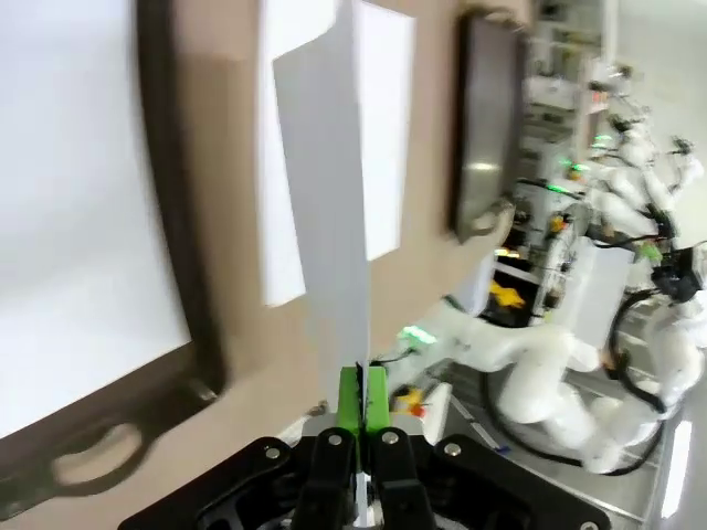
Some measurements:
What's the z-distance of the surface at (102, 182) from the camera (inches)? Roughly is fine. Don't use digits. eight inches
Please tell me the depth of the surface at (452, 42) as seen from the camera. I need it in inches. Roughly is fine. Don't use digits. nineteen inches
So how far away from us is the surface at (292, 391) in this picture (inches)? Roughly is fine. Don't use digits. eighteen inches
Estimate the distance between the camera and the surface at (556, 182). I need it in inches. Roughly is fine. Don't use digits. seventy-nine inches
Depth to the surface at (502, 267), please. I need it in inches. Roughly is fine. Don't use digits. ninety-five inches
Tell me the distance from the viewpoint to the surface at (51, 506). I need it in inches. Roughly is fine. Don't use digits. nine inches
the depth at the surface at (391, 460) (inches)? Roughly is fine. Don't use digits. four inches
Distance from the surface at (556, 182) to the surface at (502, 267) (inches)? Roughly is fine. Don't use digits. twenty-six inches
